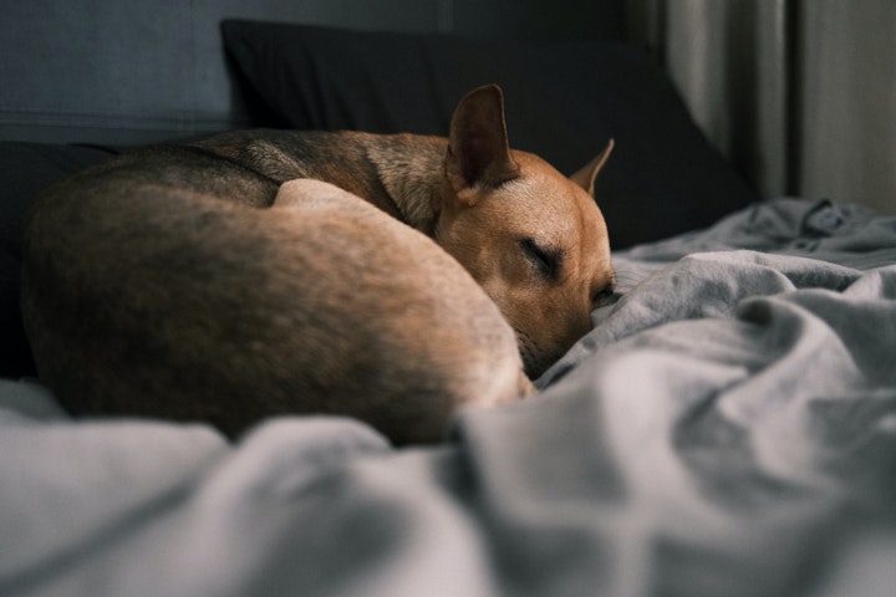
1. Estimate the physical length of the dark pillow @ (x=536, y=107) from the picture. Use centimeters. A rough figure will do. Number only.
64
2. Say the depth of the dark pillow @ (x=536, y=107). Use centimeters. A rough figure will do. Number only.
117
